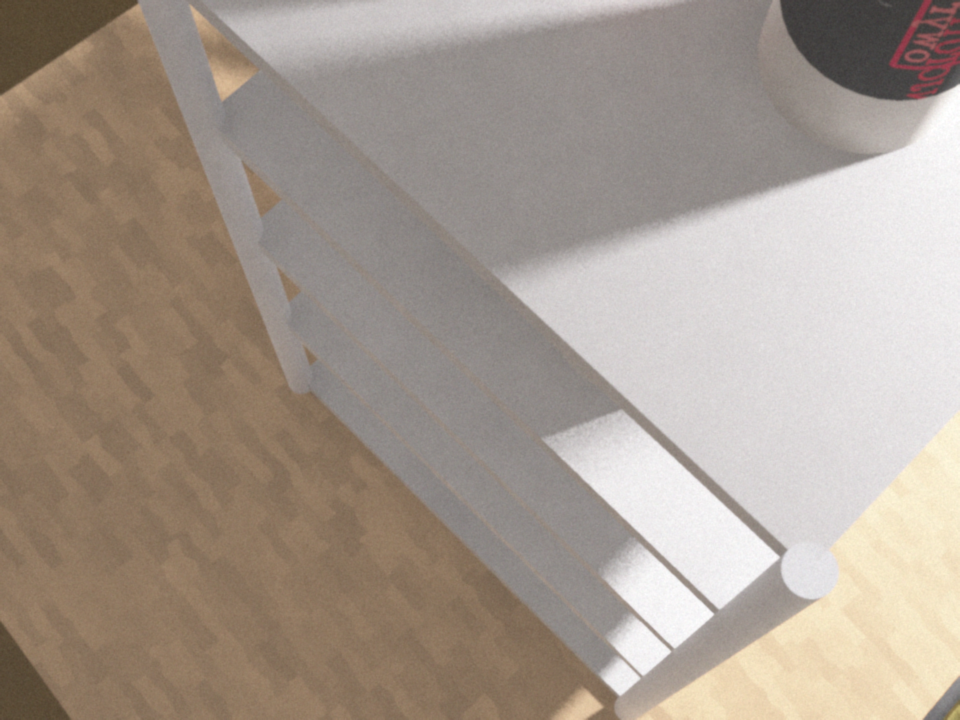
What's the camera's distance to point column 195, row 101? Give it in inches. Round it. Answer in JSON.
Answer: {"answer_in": 25}
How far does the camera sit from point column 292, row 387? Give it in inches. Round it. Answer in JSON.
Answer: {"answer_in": 42}
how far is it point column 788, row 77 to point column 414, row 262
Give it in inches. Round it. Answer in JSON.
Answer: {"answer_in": 8}
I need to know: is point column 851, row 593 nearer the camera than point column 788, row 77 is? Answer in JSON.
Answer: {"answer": false}
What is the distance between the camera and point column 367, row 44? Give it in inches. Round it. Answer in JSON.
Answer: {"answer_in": 21}
